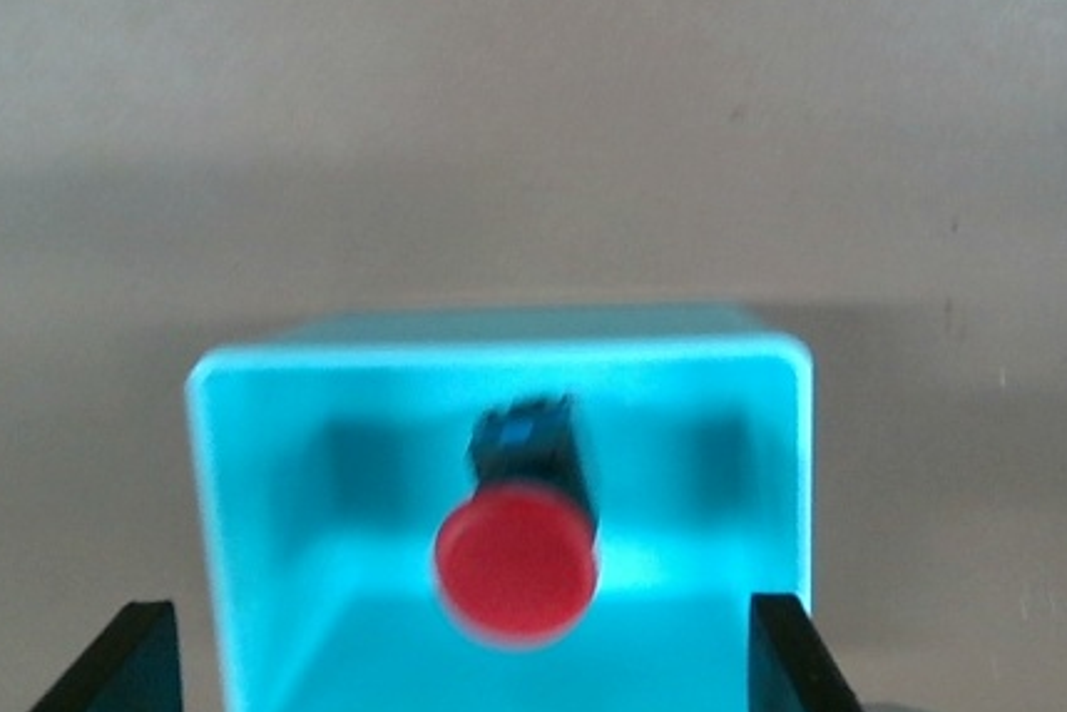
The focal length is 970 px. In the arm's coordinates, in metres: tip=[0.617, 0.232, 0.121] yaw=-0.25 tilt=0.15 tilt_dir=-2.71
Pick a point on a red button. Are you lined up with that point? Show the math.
Red button: pixel (518, 561)
Spot straight below the gripper: (516, 473)
Error right in the picture ≈ 0.001 m
Error up in the picture ≈ -0.017 m
Picture right, in the arm's axes = (cos(yaw), sin(yaw)) = (cos(-0.25), sin(-0.25)) = (0.969, -0.247)
Picture up, in the arm's axes = (-sin(yaw), cos(yaw)) = (0.247, 0.969)
Move = error right × picture right + error up × picture up = 0.001 × (0.969, -0.247) + (-0.017) × (0.247, 0.969) = (-0.003, -0.017) m
Target = tip + move = (0.617, 0.232) + (-0.003, -0.017) = (0.614, 0.215) m
Length of the move = √((-0.003)² + (-0.017)²) = 0.017 m
Lined up (within 0.02 m)? 0.017 < 0.02, so yes
